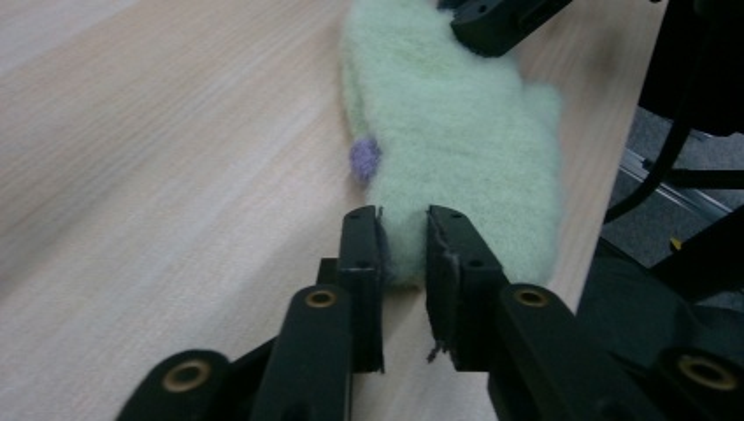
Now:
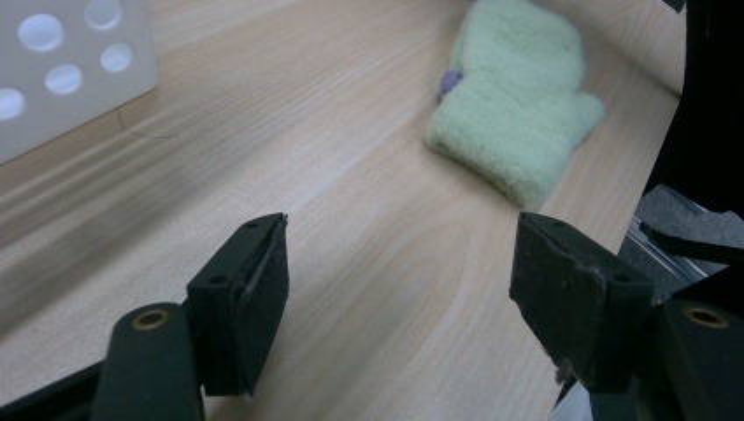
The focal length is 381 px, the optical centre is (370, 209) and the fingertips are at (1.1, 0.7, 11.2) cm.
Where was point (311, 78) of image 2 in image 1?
[167, 96]
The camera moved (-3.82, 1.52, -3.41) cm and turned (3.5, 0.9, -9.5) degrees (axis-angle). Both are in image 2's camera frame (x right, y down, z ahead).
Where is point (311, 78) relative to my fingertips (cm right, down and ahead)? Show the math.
Same point in image 1: (167, 96)
Lens distortion: small
Without the rotation = (167, 96) rotated by (-3.5, -0.9, 9.5) degrees = (183, 88)
Shift in x = 183 - 311 = -128 px
Pixels from centre = 183 - 370 = -187 px
Depth = (focal length * move right - pixels from centre * move ahead) / shift = (381 * (-3.82) - (-187) * (-3.41)) / (-128) = (-1455.42 - 637.67) / (-128) = -2093.09 / (-128) = 16.4 cm
Right of the camera = (x - centre x) * depth / focal length = (311 - 370) * 16.4 / 381 = -2.5 cm
Down from the camera = (y - centre y) * depth / focal length = (78 - 209) * 16.4 / 381 = -5.6 cm
Offset = (right, down, depth) - fingertips = (-2.5, -5.6, 16.4) - (1.1, 0.7, 11.2) = (-3.6, -6.3, 5.2) cm
Between the fingers? no
